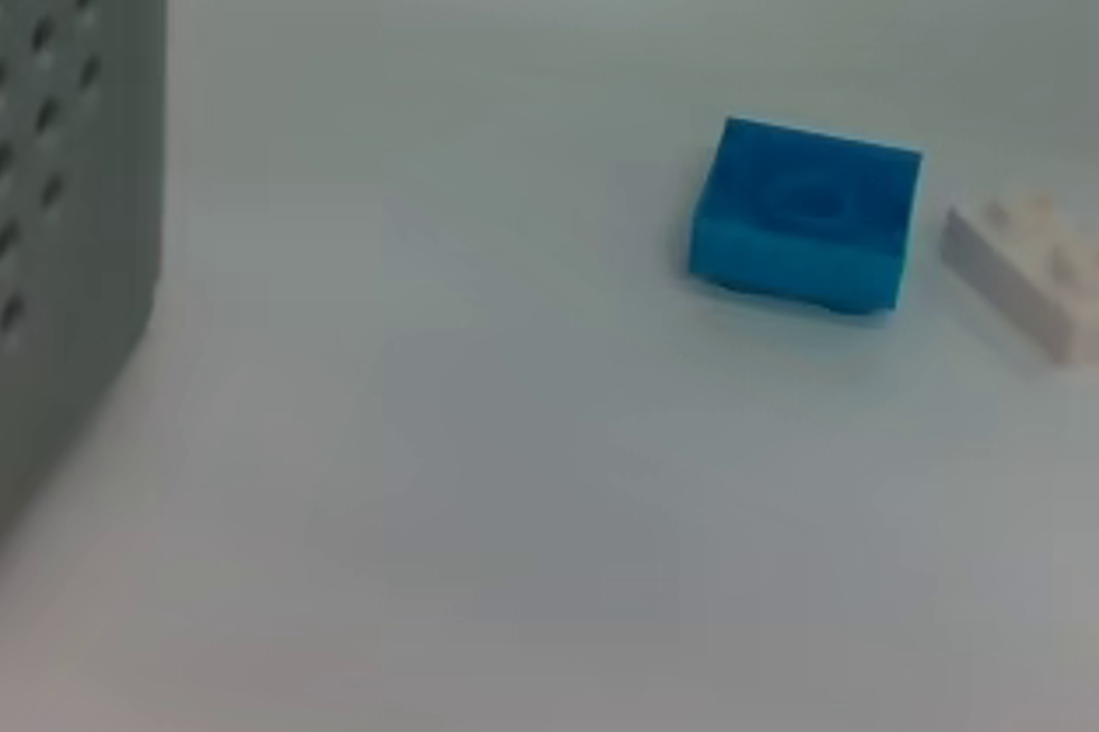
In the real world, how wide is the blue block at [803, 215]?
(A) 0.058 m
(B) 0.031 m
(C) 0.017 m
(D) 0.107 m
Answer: (B)
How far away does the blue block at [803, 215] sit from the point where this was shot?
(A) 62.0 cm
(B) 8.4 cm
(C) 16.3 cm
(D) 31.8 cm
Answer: (D)
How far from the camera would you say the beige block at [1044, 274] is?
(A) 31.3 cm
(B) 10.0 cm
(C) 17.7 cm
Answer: (A)
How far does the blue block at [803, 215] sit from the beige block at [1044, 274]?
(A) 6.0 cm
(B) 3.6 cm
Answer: (B)
